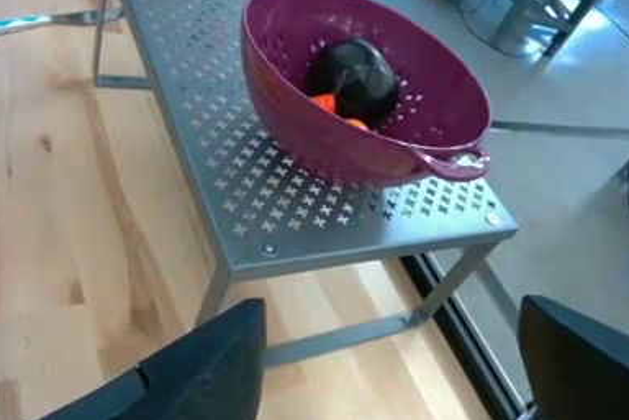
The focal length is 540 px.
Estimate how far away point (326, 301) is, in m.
0.444
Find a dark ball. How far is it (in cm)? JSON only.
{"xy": [356, 74], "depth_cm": 31.0}
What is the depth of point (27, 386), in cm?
31.0
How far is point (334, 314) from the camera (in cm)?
43.8
